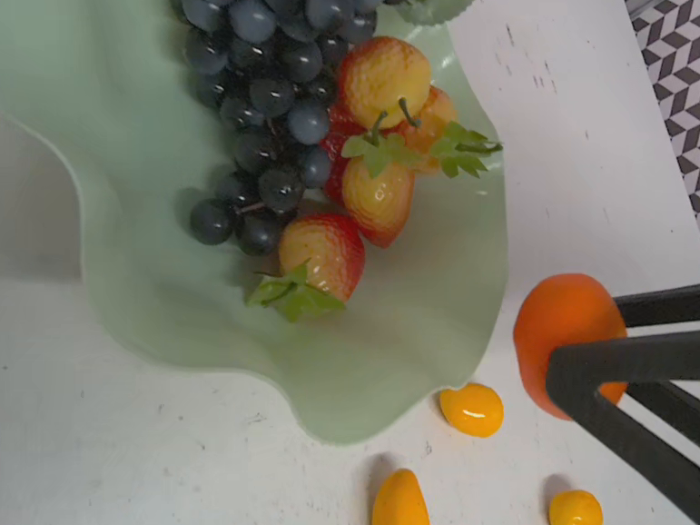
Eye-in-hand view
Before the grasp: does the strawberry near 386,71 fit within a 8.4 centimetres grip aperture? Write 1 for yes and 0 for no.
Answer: 1
